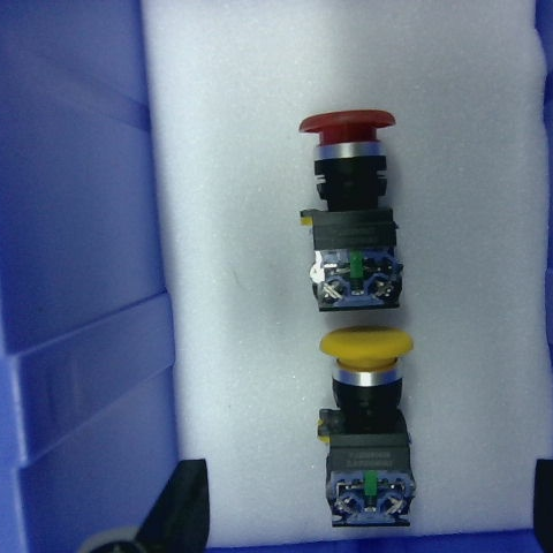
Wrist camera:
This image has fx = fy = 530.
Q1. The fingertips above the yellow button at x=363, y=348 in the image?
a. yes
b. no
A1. b.

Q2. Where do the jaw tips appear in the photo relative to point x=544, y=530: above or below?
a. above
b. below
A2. a.

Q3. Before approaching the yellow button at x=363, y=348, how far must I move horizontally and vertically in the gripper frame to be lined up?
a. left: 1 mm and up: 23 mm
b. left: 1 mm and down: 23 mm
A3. a.

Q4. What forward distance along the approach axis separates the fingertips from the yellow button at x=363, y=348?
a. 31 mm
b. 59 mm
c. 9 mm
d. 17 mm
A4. b.

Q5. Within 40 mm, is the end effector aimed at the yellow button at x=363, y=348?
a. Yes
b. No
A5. a.

